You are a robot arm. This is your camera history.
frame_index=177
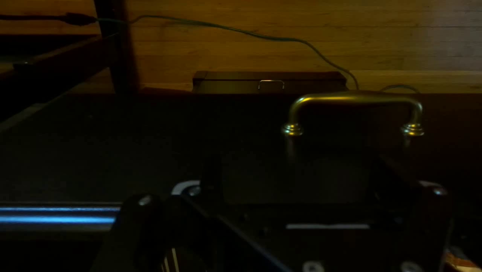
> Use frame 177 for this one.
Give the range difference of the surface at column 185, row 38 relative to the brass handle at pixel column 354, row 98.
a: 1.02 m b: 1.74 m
a: 1.02 m
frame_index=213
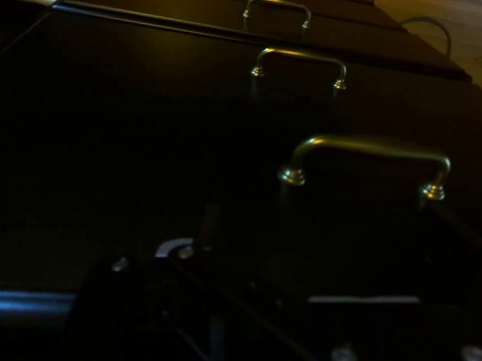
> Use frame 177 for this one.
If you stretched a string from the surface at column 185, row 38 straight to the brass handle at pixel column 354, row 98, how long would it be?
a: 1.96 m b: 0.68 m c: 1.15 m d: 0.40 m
c: 1.15 m
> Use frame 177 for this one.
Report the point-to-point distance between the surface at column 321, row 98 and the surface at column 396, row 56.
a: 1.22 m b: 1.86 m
a: 1.22 m
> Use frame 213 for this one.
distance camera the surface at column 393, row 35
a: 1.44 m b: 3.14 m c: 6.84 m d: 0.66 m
d: 0.66 m
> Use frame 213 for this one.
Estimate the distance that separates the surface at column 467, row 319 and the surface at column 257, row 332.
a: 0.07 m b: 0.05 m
b: 0.05 m
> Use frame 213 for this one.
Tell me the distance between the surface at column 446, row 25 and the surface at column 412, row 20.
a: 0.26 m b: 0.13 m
b: 0.13 m
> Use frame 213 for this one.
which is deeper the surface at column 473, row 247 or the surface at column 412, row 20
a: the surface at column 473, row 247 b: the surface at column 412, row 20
b: the surface at column 412, row 20
